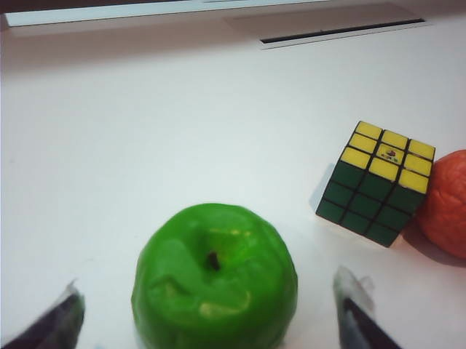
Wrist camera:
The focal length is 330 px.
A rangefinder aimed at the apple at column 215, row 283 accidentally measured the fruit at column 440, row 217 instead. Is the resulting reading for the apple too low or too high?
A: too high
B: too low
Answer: A
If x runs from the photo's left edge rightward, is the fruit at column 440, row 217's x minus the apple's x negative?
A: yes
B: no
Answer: B
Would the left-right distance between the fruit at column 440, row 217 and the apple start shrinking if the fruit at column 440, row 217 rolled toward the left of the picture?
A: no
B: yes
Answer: B
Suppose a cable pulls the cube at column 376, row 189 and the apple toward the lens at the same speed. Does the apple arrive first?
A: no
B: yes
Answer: B
